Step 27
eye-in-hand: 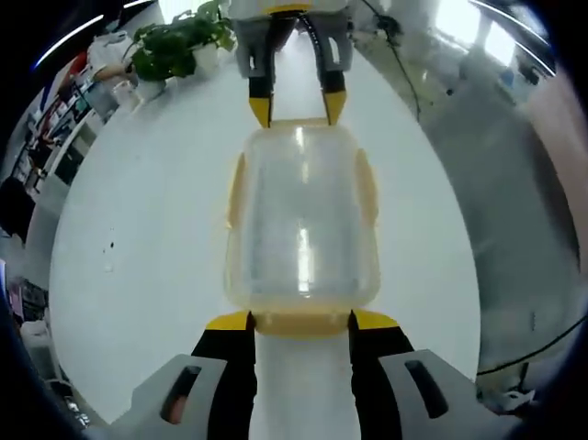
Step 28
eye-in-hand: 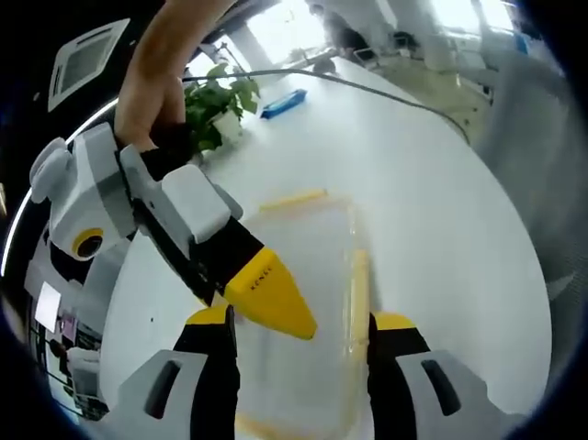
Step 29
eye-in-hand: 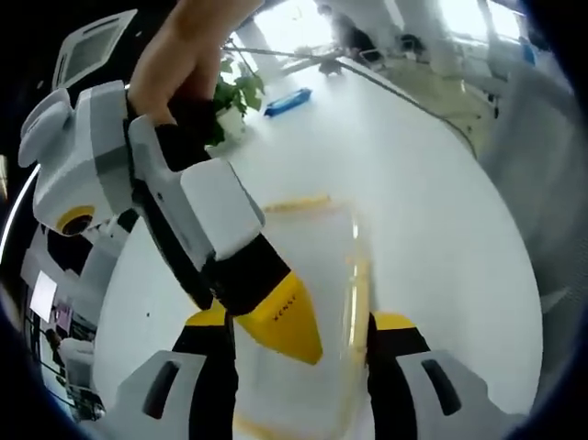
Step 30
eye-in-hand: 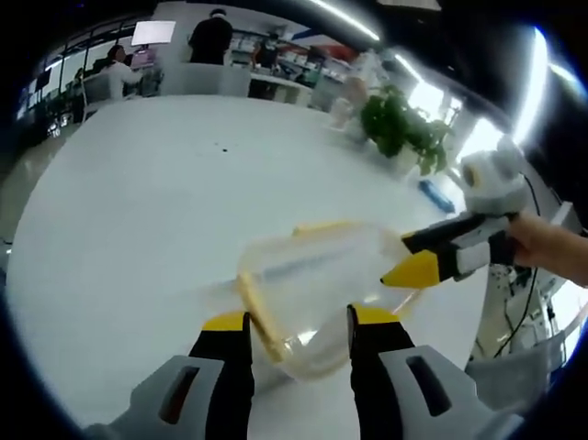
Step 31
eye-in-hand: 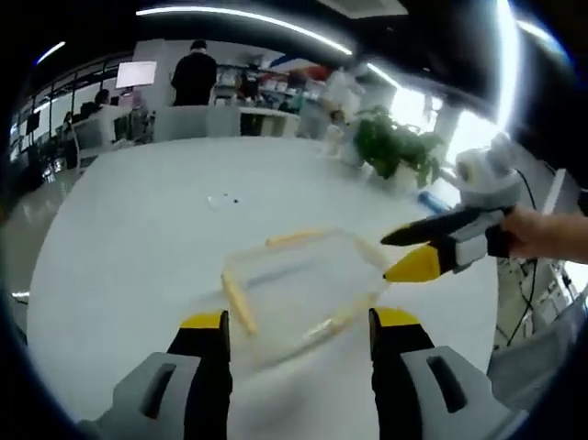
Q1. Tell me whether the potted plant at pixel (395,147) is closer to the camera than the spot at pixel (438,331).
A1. No

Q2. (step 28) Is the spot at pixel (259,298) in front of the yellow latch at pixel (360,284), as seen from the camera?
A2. Yes

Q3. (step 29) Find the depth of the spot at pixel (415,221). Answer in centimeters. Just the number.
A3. 18.1

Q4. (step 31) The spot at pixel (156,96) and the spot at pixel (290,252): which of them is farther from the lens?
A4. spot at pixel (156,96)

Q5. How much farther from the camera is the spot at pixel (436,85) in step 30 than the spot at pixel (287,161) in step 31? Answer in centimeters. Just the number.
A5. 245.7

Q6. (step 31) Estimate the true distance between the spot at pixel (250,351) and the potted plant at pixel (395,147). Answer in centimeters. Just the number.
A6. 67.6

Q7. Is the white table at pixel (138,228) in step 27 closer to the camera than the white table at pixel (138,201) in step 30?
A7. No

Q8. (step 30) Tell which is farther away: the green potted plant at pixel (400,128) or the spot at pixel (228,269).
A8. green potted plant at pixel (400,128)

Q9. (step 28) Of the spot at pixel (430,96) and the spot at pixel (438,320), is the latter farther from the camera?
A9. No

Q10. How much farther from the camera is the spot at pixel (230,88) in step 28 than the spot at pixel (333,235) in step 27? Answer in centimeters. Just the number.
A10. 30.4

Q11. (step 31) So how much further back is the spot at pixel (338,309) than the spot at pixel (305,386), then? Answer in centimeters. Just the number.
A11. 9.1

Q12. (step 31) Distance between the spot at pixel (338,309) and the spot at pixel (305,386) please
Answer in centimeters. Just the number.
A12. 11.4

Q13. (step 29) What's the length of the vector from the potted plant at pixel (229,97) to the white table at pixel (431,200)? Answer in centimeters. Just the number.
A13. 59.1

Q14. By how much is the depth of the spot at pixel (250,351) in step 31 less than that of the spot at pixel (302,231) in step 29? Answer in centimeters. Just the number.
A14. 7.4

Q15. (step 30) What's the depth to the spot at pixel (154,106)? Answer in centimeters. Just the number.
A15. 46.0

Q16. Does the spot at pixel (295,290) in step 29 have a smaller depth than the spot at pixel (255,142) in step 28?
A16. Yes

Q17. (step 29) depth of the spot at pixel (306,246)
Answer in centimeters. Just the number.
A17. 22.3

